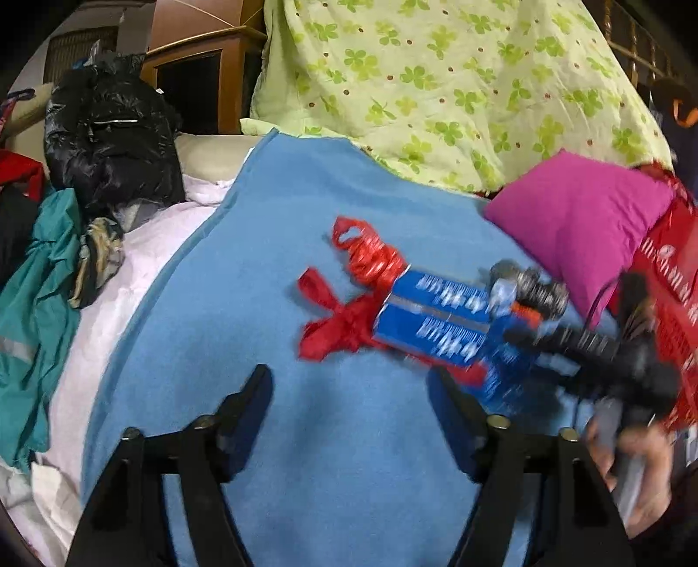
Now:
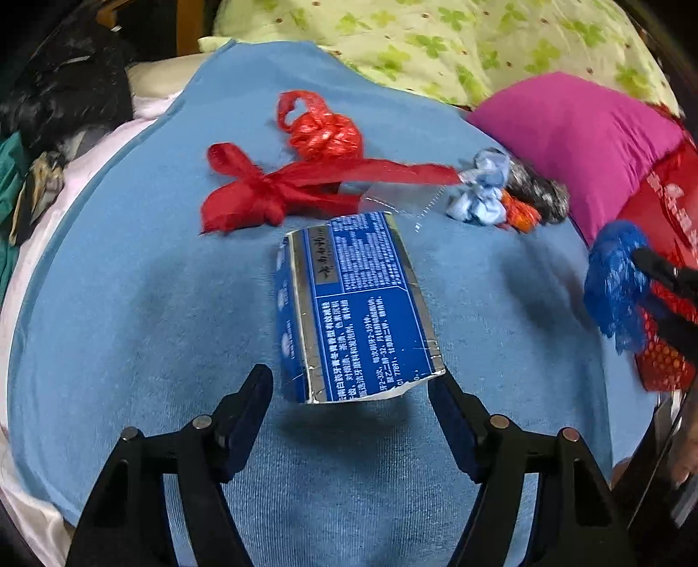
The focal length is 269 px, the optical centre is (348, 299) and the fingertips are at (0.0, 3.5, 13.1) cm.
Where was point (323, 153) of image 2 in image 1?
[377, 281]
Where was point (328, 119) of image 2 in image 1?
[381, 252]
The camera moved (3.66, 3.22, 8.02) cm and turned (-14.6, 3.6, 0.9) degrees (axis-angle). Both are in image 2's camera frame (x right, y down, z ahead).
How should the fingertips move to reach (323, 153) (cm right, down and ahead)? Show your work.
Match in image 1: (377, 281)
Lens distortion: too large to triangulate
Estimated depth ≈ 21.3 cm
Right of the camera ≈ -2.3 cm
Down from the camera ≈ -13.0 cm
From the fingertips = (right, down, depth) − fingertips = (-2.3, -13.0, 21.3) − (0.0, 3.5, 13.1) = (-2.3, -16.5, 8.2) cm
Between the fingers? no
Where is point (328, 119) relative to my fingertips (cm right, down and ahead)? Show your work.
Match in image 1: (381, 252)
Lens distortion: too large to triangulate
Estimated depth ≈ 20.4 cm
Right of the camera ≈ -1.8 cm
Down from the camera ≈ -16.4 cm
From the fingertips = (right, down, depth) − fingertips = (-1.8, -16.4, 20.4) − (0.0, 3.5, 13.1) = (-1.8, -19.9, 7.3) cm
Between the fingers? no
